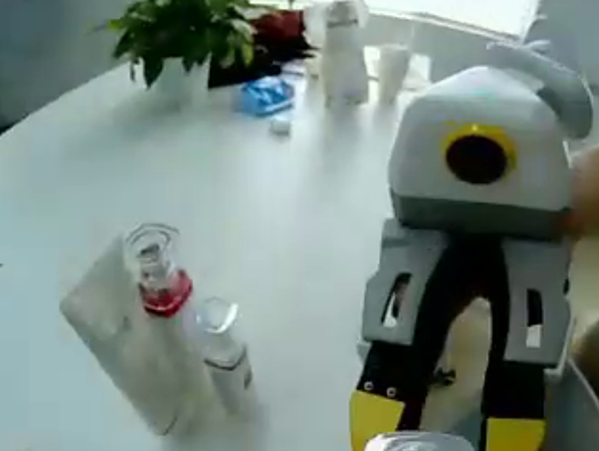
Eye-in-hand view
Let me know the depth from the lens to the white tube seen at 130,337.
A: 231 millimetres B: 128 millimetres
A

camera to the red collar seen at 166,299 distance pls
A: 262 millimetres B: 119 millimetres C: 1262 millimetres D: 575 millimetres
A

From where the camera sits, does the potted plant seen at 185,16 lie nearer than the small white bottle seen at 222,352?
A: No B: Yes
A

